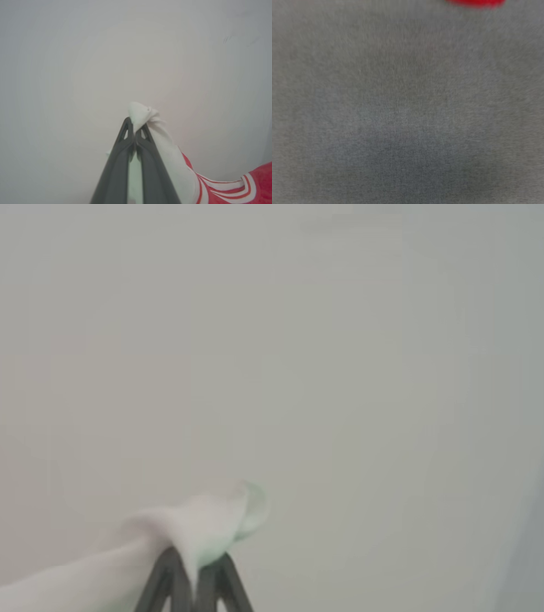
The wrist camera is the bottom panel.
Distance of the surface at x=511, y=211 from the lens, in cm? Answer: 38.8 cm
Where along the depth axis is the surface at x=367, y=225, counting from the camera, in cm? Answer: 38.1 cm
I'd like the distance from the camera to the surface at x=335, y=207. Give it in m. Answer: 0.384 m
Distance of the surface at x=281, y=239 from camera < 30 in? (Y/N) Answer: Y
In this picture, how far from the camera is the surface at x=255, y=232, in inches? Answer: 14.8 in
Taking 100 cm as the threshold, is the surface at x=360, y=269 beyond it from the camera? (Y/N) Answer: N
